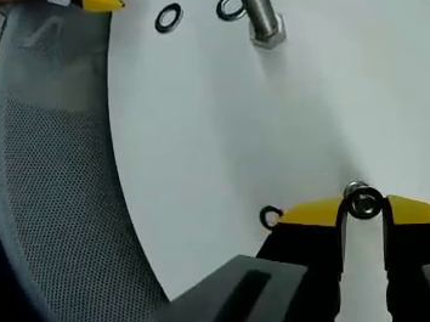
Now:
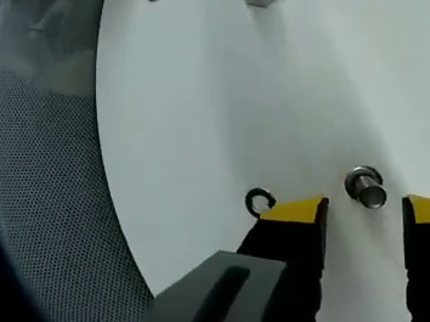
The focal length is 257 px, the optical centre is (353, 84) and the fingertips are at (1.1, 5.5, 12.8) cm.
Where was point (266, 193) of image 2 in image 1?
[276, 210]
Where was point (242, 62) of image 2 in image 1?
[251, 98]
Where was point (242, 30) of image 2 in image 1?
[248, 68]
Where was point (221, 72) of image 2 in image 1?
[232, 106]
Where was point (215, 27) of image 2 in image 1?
[225, 64]
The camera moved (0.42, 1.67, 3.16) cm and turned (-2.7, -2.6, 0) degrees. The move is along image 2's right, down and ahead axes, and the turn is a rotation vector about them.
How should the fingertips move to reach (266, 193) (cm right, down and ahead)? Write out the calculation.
Match in image 1: (276, 210)
Lens distortion: significant, but it mostly cancels in the depth
Corrected for the turn = (276, 210) rotated by (2.7, 2.6, 0) degrees = (290, 194)
Shift in x = 290 - 266 = 24 px
Pixels from centre = 290 - 353 = -63 px
Depth = (focal length * move right - pixels from centre * move ahead) / shift = (257 * 0.42 - (-63) * 3.16) / 24 = (107.94 - (-199.08)) / 24 = 307.02 / 24 = 12.8 cm
Right of the camera ~ -4.9 cm
Down from the camera ~ 6.1 cm
Offset = (right, down, depth) - fingertips = (-4.9, 6.1, 12.8) - (1.1, 5.5, 12.8) = (-6.0, 0.6, 0.0) cm
Between the fingers? no
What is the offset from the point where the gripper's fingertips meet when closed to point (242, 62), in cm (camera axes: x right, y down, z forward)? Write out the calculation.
Match in image 1: (251, 98)
Lens distortion: too large to triangulate
Depth ~ 16.0 cm
Right of the camera ~ -7.4 cm
Down from the camera ~ -1.5 cm
Offset = (right, down, depth) - fingertips = (-7.4, -1.5, 16.0) - (1.1, 5.5, 12.8) = (-8.5, -7.0, 3.2) cm
Between the fingers? no
